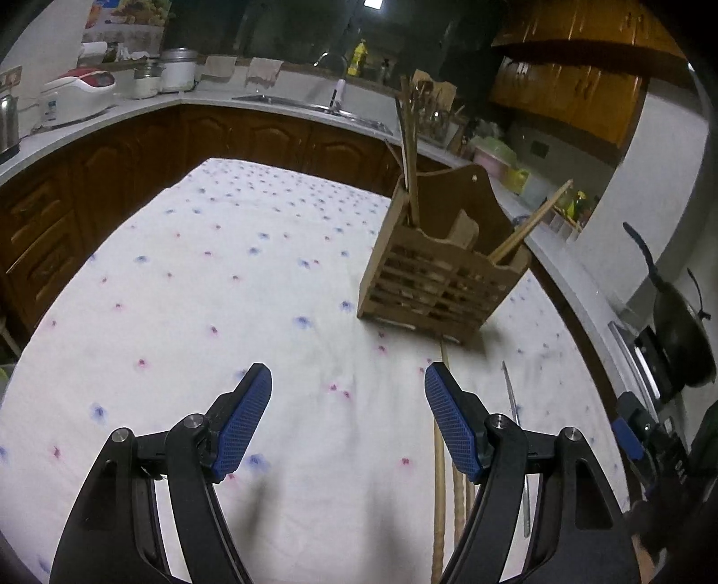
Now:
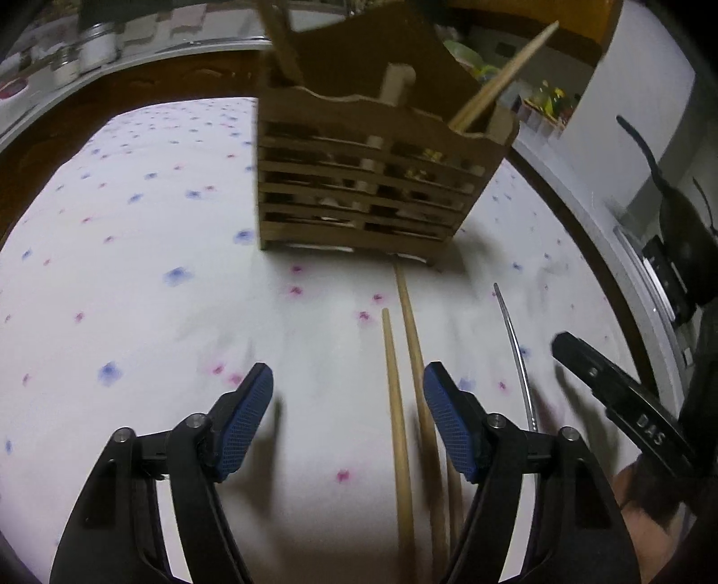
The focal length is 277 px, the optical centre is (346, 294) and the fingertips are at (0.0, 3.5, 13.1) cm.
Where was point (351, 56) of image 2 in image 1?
[440, 200]
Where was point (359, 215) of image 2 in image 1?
[427, 307]
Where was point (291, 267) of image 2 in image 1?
[378, 333]
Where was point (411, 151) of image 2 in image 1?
[465, 273]
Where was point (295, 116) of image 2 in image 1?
[410, 245]
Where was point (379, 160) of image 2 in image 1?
[448, 277]
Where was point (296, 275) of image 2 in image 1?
[381, 339]
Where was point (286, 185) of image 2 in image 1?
[389, 281]
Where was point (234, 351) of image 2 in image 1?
[344, 378]
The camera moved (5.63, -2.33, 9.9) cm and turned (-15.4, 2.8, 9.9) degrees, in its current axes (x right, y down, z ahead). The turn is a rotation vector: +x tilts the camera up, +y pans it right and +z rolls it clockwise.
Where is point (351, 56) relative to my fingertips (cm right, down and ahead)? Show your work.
Match in image 1: (440, 200)
Lens distortion: too large to triangulate
Depth ≈ 12.9 cm
Right of the camera ≈ 0.4 cm
Down from the camera ≈ -15.3 cm
From the fingertips = (right, down, depth) − fingertips = (0.4, -15.3, 12.9) − (0.0, 3.5, 13.1) = (0.4, -18.8, -0.2) cm
Between the fingers? no
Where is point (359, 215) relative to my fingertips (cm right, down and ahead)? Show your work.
Match in image 1: (427, 307)
Lens distortion: too large to triangulate
Depth ≈ 17.3 cm
Right of the camera = (x − centre x) × depth / focal length = (359 − 346) × 17.3 / 277 = 0.8 cm
Down from the camera = (y − centre y) × depth / focal length = (215 − 294) × 17.3 / 277 = -4.9 cm
From the fingertips = (right, down, depth) − fingertips = (0.8, -4.9, 17.3) − (0.0, 3.5, 13.1) = (0.8, -8.4, 4.2) cm
Between the fingers? no
